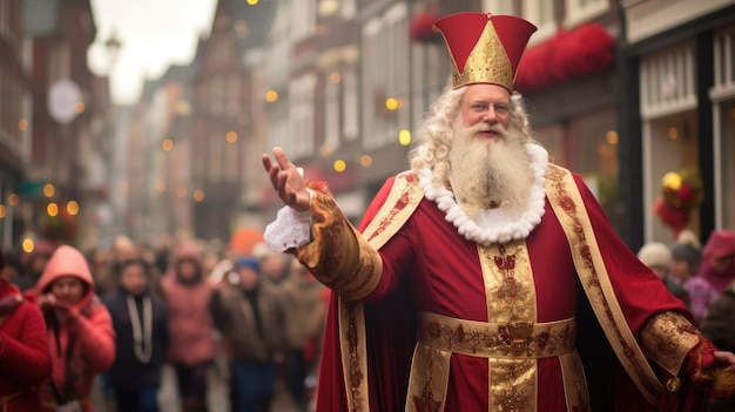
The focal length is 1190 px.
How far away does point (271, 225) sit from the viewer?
4688mm

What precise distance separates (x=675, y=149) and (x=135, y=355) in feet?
20.1

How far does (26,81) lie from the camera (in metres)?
41.4

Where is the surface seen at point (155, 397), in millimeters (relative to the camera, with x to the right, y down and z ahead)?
(-1926, 1739, 10859)

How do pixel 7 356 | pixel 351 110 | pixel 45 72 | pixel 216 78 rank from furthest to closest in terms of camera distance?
pixel 216 78, pixel 45 72, pixel 351 110, pixel 7 356

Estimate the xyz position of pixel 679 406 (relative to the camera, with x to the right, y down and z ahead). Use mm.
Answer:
(1316, 847, 5043)

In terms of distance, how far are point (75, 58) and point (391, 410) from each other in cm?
5572

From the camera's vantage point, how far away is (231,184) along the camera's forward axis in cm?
7675

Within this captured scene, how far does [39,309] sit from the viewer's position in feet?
21.9

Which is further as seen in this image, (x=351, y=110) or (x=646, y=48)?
(x=351, y=110)

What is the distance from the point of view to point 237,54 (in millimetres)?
72312

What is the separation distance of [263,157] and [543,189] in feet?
5.03

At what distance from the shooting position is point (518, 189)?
207 inches

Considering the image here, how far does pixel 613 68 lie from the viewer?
14.4 m

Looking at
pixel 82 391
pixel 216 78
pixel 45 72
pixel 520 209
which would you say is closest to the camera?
pixel 520 209

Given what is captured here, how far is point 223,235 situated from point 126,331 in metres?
64.8

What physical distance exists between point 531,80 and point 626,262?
11561 mm

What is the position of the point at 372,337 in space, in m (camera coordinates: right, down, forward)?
(0.02, 0.59, 5.32)

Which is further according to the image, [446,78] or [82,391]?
[446,78]

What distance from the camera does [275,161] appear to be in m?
4.56

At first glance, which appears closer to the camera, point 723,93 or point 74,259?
point 74,259

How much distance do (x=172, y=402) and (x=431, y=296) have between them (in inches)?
439

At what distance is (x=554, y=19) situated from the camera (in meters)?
16.2
